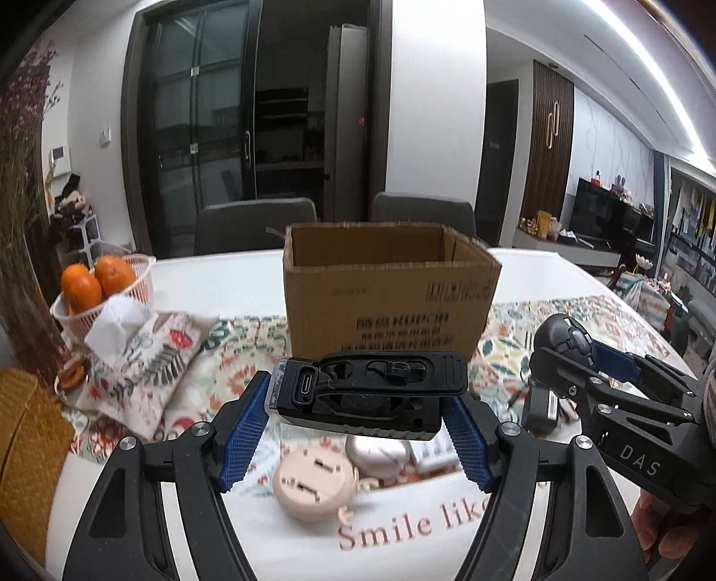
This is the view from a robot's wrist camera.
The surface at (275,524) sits 0.172 m from the camera.
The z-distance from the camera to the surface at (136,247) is 1.296 m.
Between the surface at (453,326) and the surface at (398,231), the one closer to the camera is the surface at (453,326).
